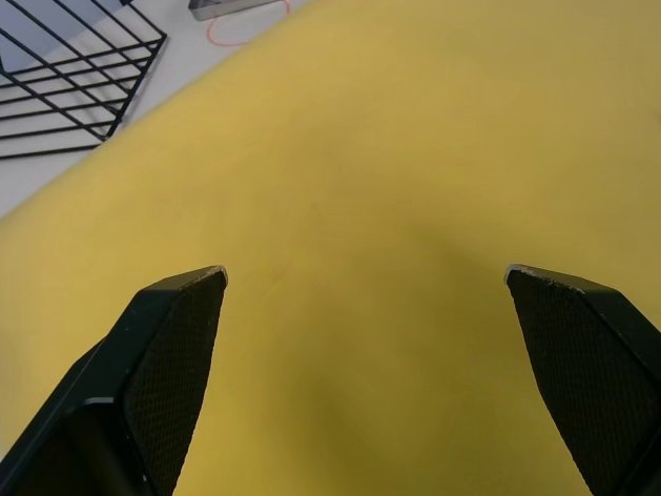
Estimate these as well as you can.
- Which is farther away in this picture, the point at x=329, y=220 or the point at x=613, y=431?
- The point at x=329, y=220.
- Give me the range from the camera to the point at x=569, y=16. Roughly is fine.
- Around 0.25m.
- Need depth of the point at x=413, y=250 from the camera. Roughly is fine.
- Around 0.18m.
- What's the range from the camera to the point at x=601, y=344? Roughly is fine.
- Around 0.07m.
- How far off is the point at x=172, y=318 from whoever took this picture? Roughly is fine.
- Around 0.07m.
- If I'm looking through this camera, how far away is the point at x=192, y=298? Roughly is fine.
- Around 0.08m.
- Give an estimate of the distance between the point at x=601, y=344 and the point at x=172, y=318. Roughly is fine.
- Around 0.07m.
